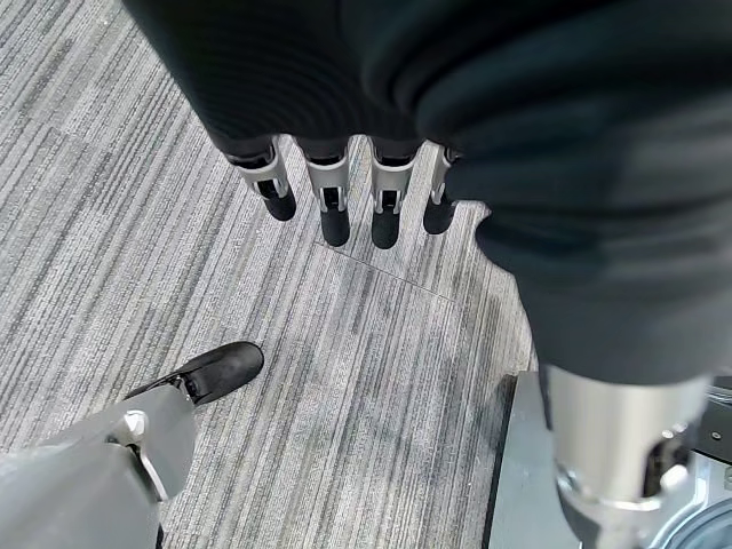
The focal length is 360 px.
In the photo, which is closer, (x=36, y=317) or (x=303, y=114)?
(x=303, y=114)

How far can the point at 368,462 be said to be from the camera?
0.558 m

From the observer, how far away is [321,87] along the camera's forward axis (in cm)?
6.8

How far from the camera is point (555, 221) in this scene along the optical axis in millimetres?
64

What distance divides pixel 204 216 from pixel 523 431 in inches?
23.82

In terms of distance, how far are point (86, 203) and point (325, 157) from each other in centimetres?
51.5

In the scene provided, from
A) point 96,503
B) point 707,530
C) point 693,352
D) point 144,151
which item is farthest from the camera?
point 144,151

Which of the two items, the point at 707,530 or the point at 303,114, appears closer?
the point at 303,114

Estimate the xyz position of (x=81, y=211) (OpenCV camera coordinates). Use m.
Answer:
(-0.380, -0.110, 0.462)

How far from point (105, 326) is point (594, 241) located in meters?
0.546

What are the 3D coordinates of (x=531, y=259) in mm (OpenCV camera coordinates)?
(31, -7, 71)

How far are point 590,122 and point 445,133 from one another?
2.4cm

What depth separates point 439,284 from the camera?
670 mm

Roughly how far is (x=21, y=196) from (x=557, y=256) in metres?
0.614

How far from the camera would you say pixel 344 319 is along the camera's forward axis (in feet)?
1.907

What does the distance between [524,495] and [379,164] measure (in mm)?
592

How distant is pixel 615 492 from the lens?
0.101m

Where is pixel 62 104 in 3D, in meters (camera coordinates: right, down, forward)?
(-0.418, -0.255, 0.473)

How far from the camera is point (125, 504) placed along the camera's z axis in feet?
0.698

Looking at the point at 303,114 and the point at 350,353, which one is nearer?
the point at 303,114

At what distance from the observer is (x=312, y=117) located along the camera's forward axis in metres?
0.077

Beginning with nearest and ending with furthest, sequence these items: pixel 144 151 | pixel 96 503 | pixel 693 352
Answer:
pixel 693 352
pixel 96 503
pixel 144 151

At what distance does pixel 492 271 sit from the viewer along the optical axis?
2.394ft
